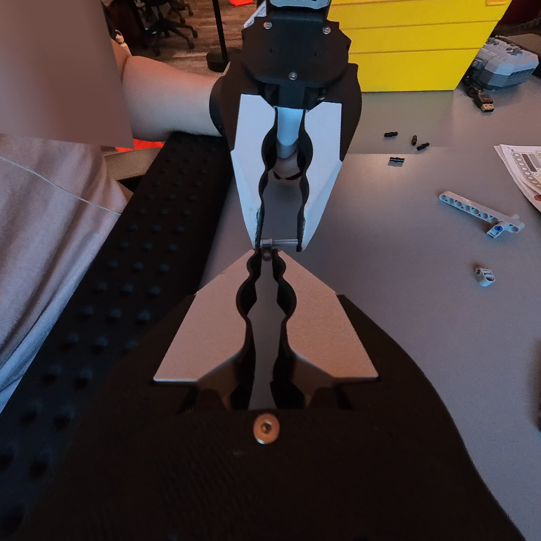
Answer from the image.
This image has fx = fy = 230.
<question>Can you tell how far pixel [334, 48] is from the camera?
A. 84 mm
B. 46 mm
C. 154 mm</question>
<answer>C</answer>
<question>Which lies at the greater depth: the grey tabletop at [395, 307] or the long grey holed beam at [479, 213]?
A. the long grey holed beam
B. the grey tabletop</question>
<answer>A</answer>
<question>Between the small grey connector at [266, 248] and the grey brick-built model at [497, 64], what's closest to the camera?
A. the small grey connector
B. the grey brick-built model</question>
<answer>A</answer>
